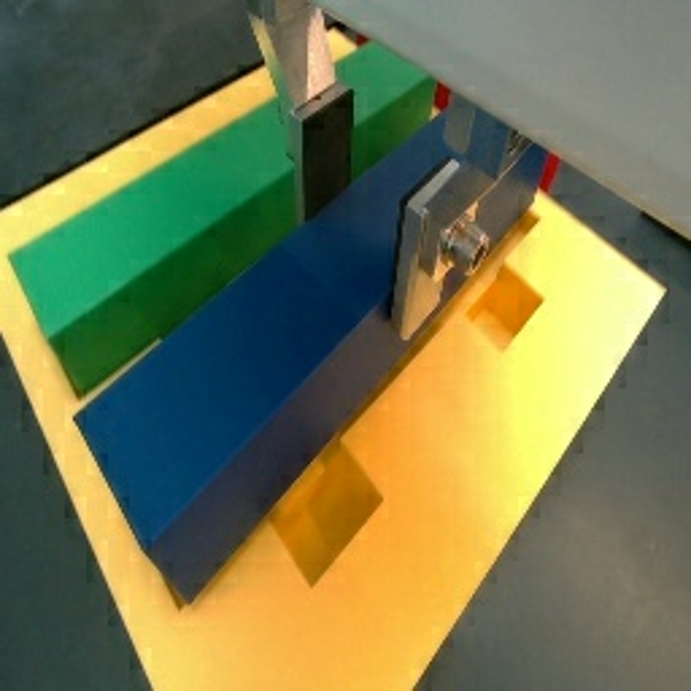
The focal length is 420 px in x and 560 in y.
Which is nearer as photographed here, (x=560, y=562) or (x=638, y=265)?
(x=560, y=562)

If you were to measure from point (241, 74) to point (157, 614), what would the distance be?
31.4 cm

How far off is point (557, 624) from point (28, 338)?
0.772ft

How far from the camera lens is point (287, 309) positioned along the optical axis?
0.409ft

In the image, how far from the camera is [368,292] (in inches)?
5.06

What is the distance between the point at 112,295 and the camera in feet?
0.48

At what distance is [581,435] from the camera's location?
0.708 ft

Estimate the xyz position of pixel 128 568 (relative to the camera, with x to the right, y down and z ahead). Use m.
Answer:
(-0.066, 0.052, 0.132)

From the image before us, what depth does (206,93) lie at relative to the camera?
0.33m

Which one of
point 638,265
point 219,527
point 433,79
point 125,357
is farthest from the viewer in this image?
point 638,265

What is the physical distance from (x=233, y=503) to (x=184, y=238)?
8.3 cm

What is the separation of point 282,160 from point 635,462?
0.670 ft

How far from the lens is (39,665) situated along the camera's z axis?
0.16 metres

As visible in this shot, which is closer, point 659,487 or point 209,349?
point 209,349

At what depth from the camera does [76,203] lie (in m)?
0.20

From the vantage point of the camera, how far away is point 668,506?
0.20 m

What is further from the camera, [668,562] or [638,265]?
[638,265]

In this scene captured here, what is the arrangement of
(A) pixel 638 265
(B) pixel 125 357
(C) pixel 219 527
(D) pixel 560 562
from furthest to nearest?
(A) pixel 638 265
(D) pixel 560 562
(B) pixel 125 357
(C) pixel 219 527

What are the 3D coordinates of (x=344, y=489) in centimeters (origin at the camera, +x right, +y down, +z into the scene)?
(0.3, 4.2, 16.9)

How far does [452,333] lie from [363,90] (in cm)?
10.0

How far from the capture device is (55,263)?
0.15 meters

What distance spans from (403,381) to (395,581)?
56 millimetres

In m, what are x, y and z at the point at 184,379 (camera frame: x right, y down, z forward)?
(-0.040, 0.006, 0.111)
